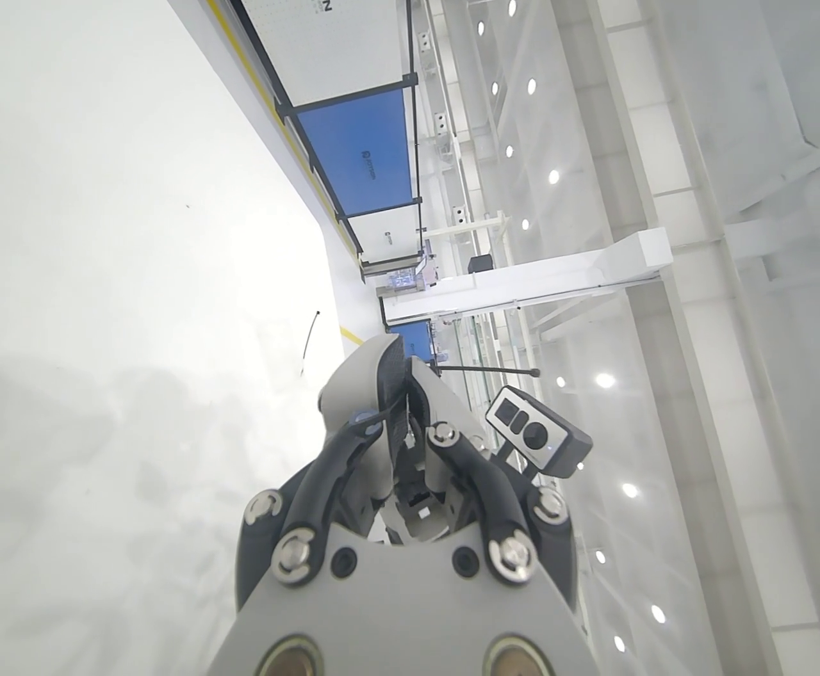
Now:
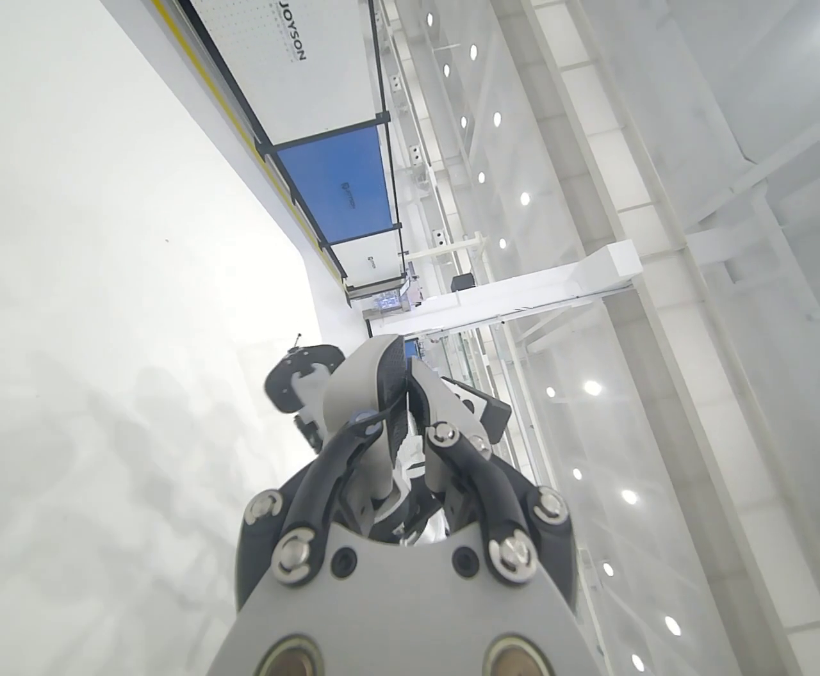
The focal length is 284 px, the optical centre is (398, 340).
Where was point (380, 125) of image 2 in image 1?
[407, 88]
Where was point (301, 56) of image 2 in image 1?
[326, 7]
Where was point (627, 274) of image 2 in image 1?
[655, 264]
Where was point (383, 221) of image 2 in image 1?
[403, 194]
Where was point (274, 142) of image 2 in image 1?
[295, 103]
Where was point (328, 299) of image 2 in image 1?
[344, 274]
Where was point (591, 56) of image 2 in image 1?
[644, 16]
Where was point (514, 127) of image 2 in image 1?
[549, 95]
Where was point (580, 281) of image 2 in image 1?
[604, 269]
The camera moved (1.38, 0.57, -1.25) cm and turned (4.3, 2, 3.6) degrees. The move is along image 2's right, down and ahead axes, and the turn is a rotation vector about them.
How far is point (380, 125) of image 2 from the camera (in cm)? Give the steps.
Same point in image 1: (407, 88)
Lens distortion: small
With the camera's turn undone = (407, 88) rotated by (-4.3, -2, -3.6) degrees = (383, 124)
Disparity in x = 383 - 380 = 3 px, too small to triangulate
Depth by eye ≈ 156.2 cm
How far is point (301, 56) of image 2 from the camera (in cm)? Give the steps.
Same point in image 1: (326, 7)
Lens distortion: small
With the camera's turn undone = (326, 7) rotated by (-4.3, -2, -3.6) degrees = (303, 56)
Disparity in x = 303 - 301 = 2 px, too small to triangulate
Depth by eye ≈ 123.3 cm
